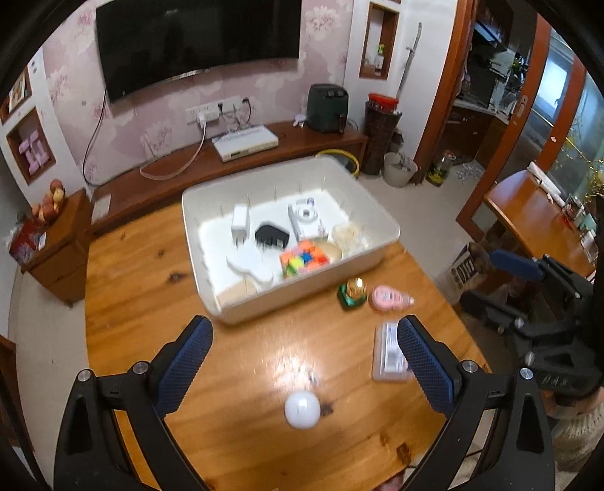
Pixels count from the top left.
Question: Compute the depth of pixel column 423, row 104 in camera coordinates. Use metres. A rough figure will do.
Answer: 1.14

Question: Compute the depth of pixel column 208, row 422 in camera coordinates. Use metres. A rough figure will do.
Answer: 0.22

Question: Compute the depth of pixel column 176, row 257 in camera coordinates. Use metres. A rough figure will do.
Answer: 0.37

